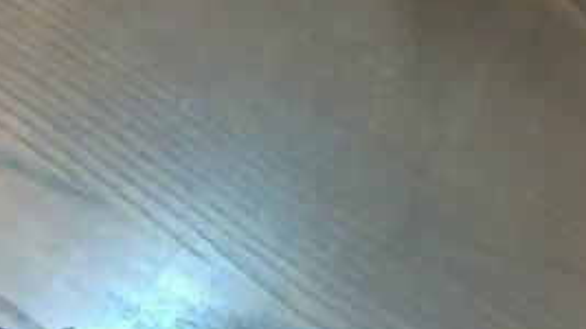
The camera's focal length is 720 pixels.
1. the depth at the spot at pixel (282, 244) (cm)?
about 33.4 cm
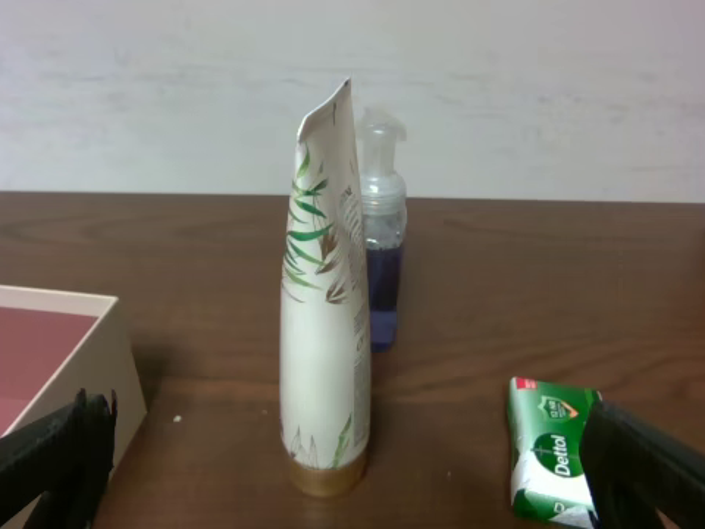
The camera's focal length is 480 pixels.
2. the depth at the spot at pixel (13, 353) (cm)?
about 28.2 cm
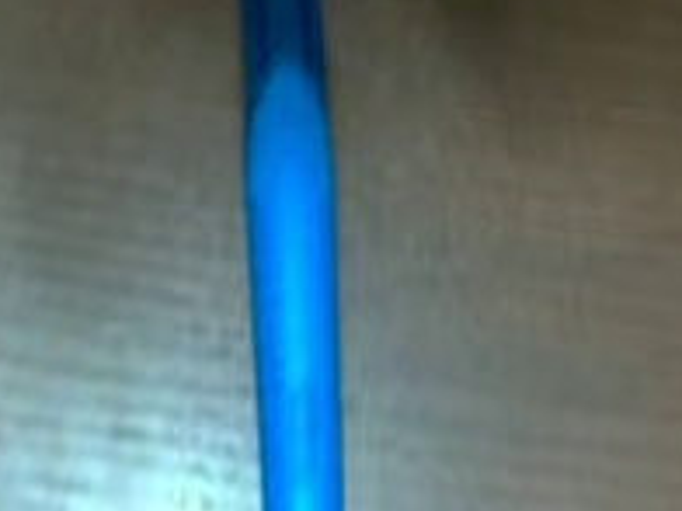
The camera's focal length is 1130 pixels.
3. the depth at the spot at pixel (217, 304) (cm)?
about 14.9 cm
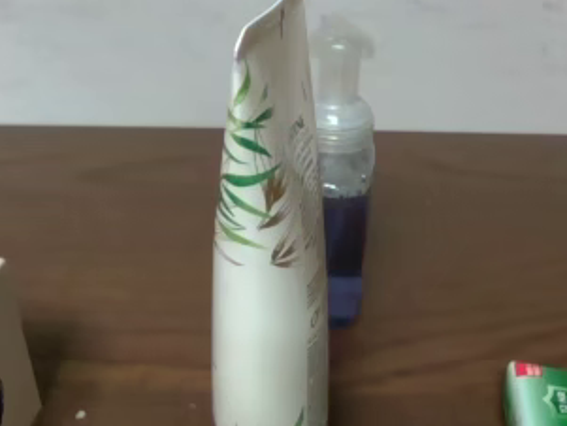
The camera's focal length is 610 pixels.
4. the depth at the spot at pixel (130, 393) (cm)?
about 32.0 cm
